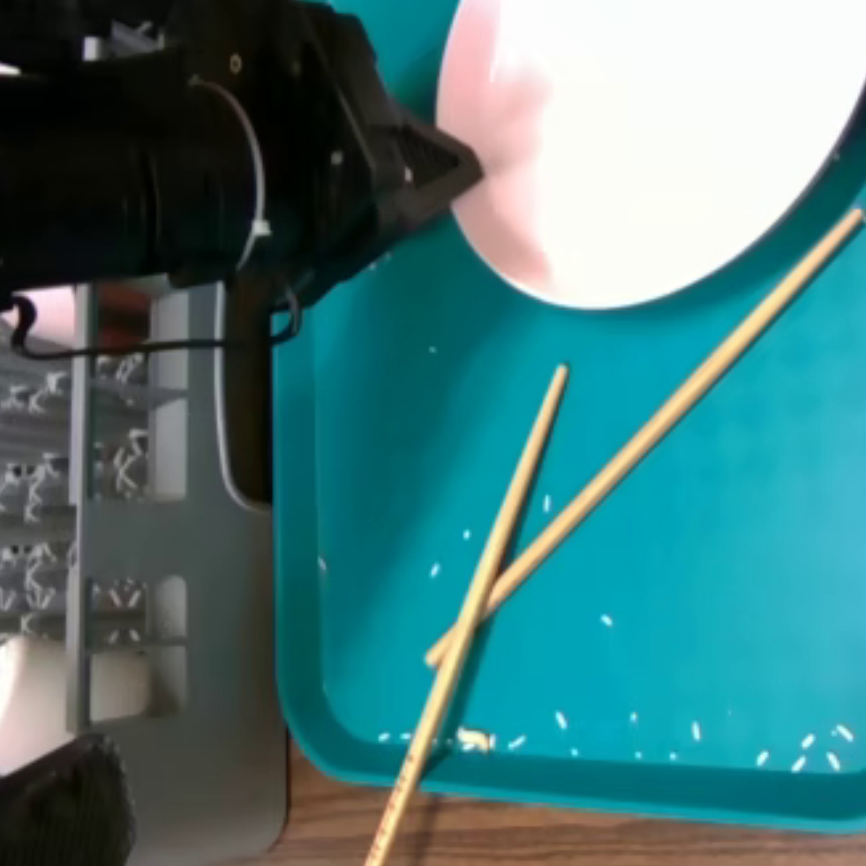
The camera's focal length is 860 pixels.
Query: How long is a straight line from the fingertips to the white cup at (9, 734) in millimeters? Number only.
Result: 357
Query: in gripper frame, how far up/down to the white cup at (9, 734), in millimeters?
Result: down 181
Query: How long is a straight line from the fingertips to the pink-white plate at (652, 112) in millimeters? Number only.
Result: 289
